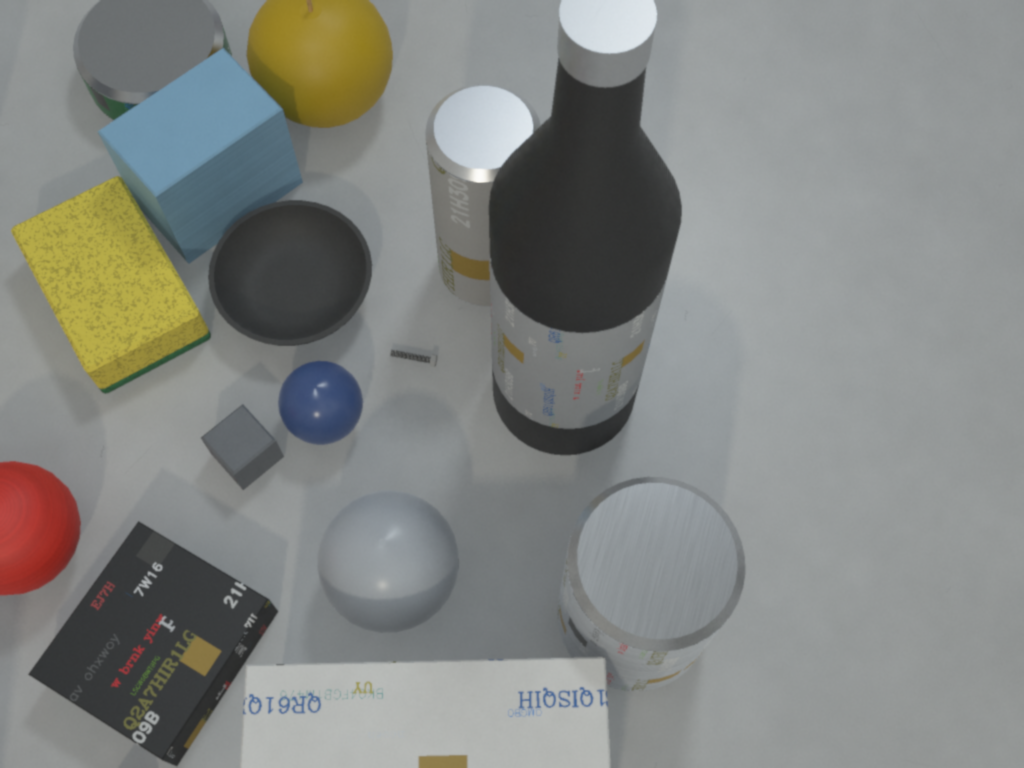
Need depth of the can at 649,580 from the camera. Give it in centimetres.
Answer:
50.9
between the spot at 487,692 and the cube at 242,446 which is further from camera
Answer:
cube at 242,446
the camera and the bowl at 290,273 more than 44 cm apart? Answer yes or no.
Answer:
yes
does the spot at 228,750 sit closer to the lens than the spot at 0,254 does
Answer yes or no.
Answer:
yes
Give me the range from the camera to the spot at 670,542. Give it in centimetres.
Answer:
51.5
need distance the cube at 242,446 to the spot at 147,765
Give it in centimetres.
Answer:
15.6
